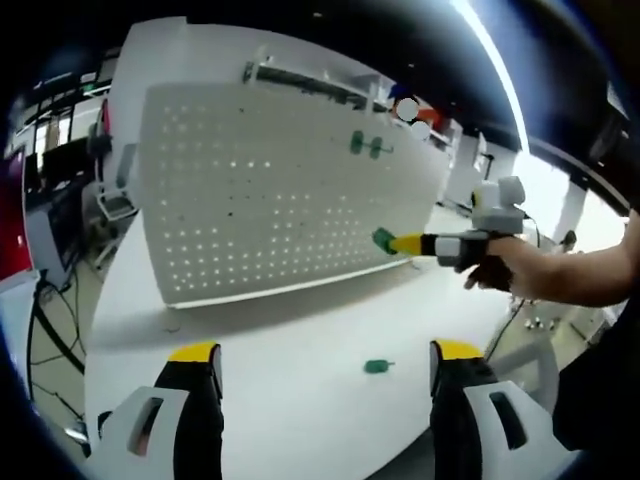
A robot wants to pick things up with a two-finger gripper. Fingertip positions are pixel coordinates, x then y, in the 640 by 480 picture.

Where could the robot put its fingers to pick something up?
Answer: [[357, 365], [394, 366]]

